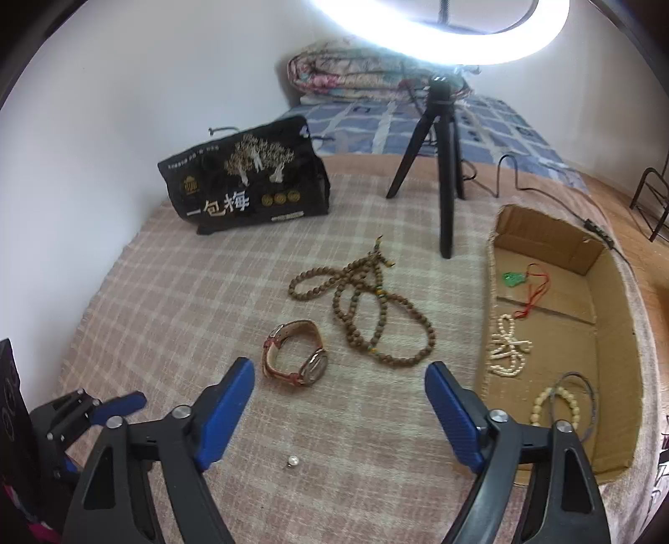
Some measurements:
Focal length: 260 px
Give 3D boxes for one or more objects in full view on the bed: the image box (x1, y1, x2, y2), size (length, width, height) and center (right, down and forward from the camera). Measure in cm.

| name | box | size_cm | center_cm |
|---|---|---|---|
| brown leather wristwatch | [262, 320, 328, 386] | [5.9, 5.5, 2.1] | [-3.4, 7.3, 21.9] |

